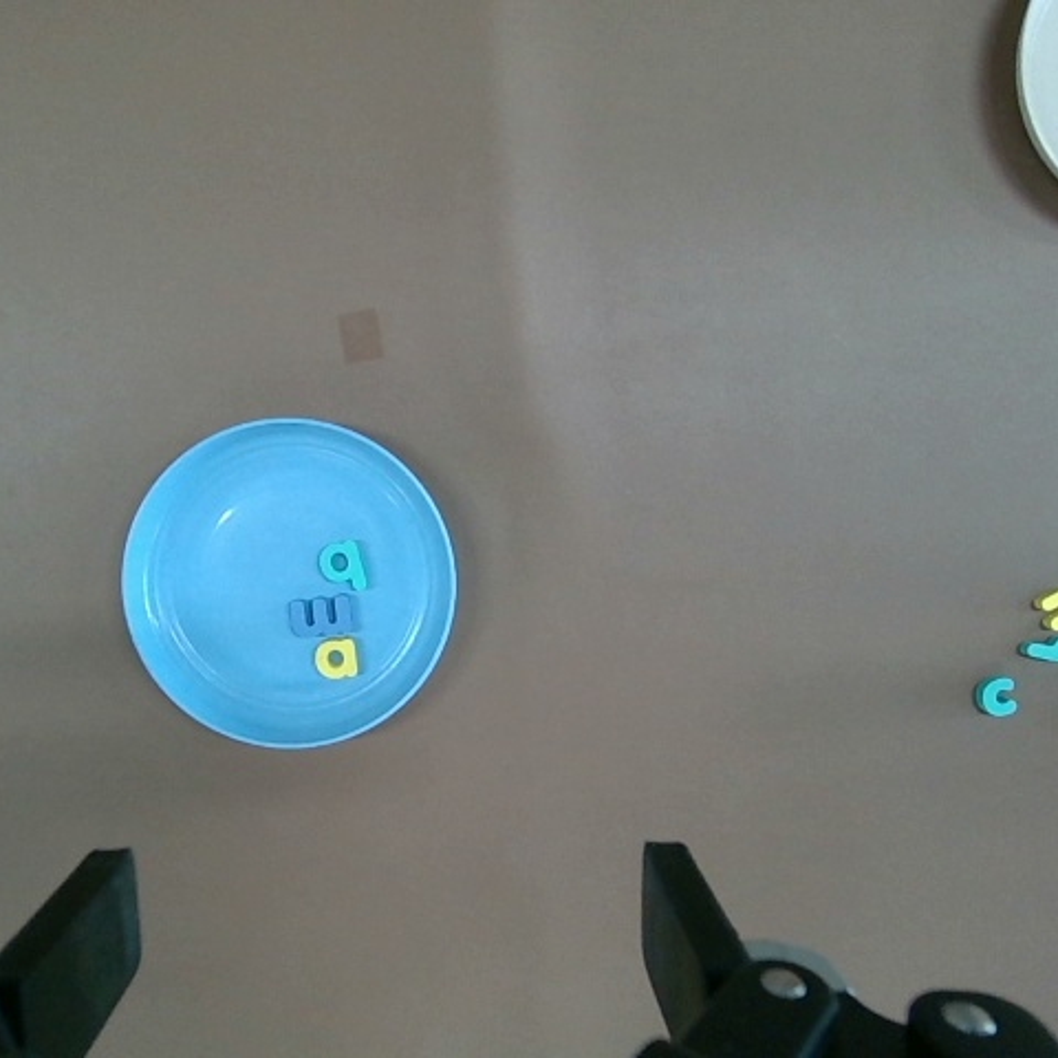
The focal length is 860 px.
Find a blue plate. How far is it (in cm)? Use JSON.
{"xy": [292, 560], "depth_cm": 52.7}
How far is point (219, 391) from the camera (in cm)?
52.1
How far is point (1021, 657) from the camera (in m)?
0.55
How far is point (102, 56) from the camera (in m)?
0.50
